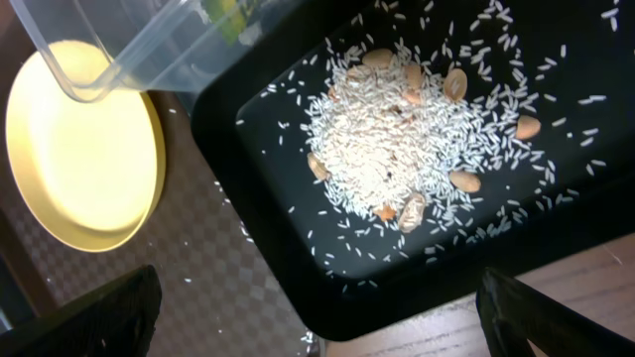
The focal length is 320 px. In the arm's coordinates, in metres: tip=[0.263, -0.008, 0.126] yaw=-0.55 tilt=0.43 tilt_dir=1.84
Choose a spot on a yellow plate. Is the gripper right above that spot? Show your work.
Yellow plate: at (86, 149)
Going straight down, the gripper lands at: (378, 203)
Offset right in the image: about -0.274 m
Offset up in the image: about 0.032 m
Image right, in the arm's axes = (cos(yaw), sin(yaw)) = (cos(-0.55), sin(-0.55)) = (0.853, -0.523)
Image up, in the arm's axes = (-sin(yaw), cos(yaw)) = (0.523, 0.853)
Move = offset right * image right + offset up * image up = -0.274 * (0.853, -0.523) + 0.032 * (0.523, 0.853) = (-0.217, 0.171) m
Goal = tip + move = (0.263, -0.008) + (-0.217, 0.171) = (0.046, 0.163) m
Length of the move = sqrt((-0.217)^2 + 0.171^2) = 0.276 m
Lined up (within 0.02 m)? 0.276 >= 0.02, so no
